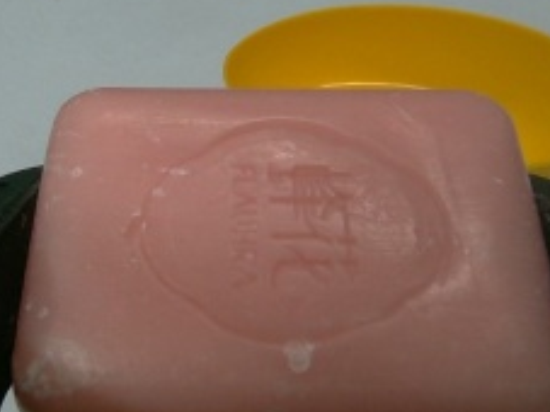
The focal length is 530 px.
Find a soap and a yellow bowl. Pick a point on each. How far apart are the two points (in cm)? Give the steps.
Soap: at (289, 277), depth: about 7.2 cm
Yellow bowl: at (357, 47), depth: about 21.2 cm
Difference in the image plane: about 7.9 cm
Depth difference = 21.2 - 7.2 = 14.0 cm
Total distance = sqrt(difference in the image plane^2 + depth difference^2) = sqrt(7.9^2 + 14.0^2) = 16.1 cm
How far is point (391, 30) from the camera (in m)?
0.205
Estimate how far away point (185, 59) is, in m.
0.288
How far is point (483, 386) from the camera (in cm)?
6.8
